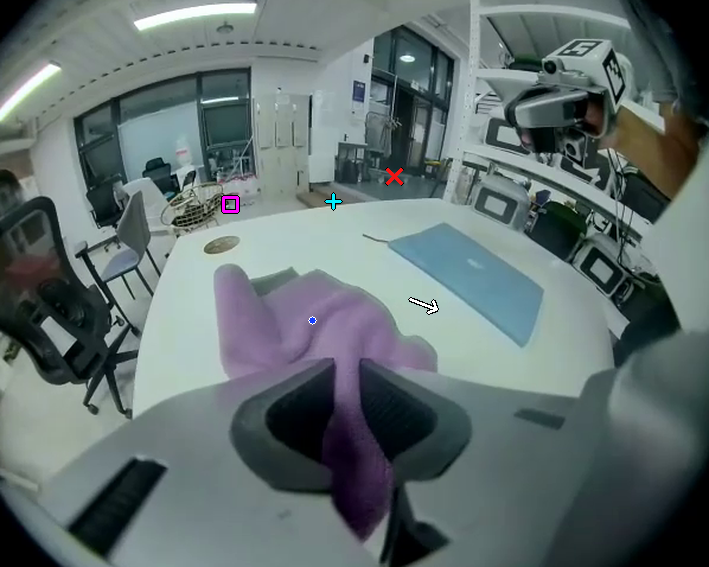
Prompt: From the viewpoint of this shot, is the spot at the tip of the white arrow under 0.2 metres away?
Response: Yes.

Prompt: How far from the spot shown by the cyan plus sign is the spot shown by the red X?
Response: About 2.06 metres.

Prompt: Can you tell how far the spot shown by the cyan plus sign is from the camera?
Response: About 2.57 metres.

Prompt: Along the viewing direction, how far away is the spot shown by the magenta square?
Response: About 2.63 metres.

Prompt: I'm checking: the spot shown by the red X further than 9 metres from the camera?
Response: No.

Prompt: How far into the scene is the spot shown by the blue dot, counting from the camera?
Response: About 0.13 metres.

